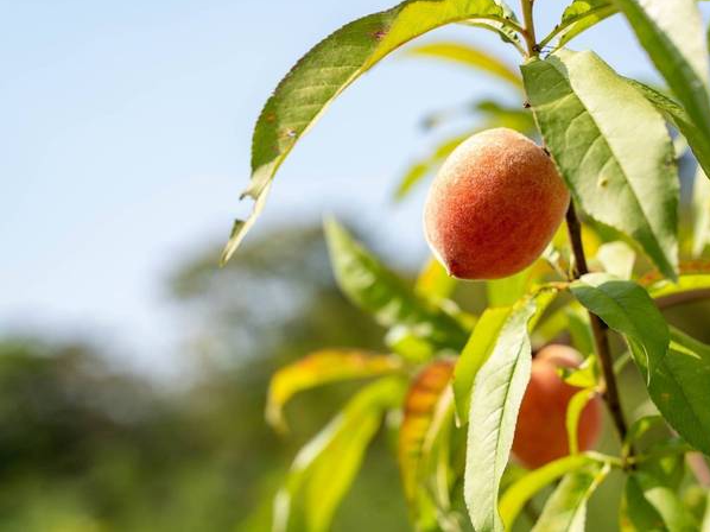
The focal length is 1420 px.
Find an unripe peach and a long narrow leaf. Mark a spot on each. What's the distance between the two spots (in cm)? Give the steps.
Unripe peach: at (494, 206), depth ≈ 53.3 cm
Long narrow leaf: at (340, 75), depth ≈ 50.4 cm
Gap across the image ≈ 7.2 cm
Depth gap = 53.3 − 50.4 = 2.9 cm
Total distance = √(gap across the image² + depth gap²) = √(7.2² + 2.9²) = 7.8 cm
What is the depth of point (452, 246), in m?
0.546
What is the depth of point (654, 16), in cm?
43.5
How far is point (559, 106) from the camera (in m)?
0.476
